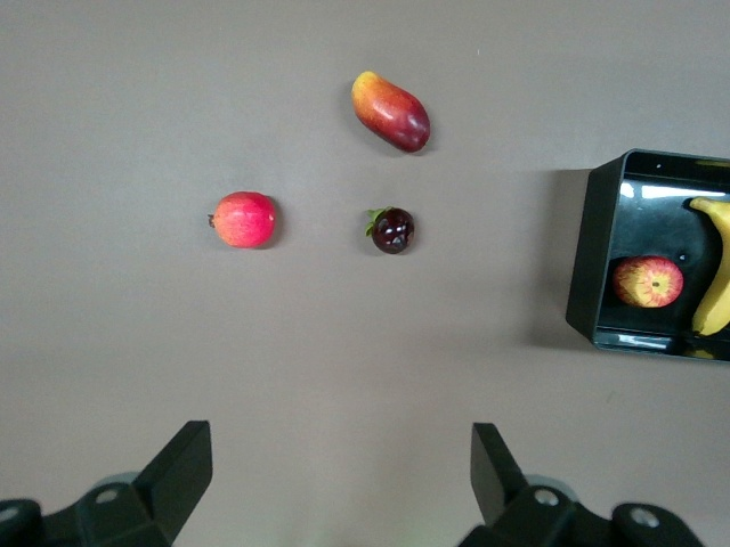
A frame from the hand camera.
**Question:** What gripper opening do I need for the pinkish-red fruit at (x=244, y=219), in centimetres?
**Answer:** 8.9

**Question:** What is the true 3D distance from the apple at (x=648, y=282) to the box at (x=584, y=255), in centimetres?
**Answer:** 8.2

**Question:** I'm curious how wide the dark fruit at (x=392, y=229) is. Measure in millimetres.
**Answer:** 55

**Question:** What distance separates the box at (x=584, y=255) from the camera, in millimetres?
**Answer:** 597

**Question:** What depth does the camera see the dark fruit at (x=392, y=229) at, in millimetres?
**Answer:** 574

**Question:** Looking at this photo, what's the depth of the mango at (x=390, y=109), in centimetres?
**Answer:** 55.3

